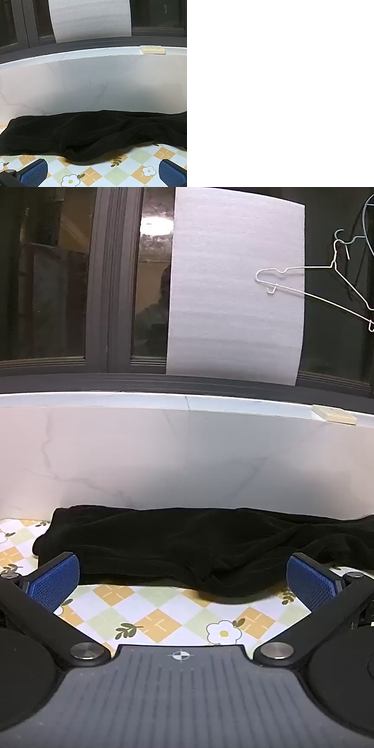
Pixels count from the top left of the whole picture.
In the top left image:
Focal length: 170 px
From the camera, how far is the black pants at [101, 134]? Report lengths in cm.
56.7cm
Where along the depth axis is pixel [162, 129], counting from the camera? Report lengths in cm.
52.7cm
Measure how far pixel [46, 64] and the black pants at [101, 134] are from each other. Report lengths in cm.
32.2cm
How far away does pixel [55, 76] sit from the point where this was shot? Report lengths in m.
0.643m
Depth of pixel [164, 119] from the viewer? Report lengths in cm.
57.4cm
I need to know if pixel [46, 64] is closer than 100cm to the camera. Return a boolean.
true
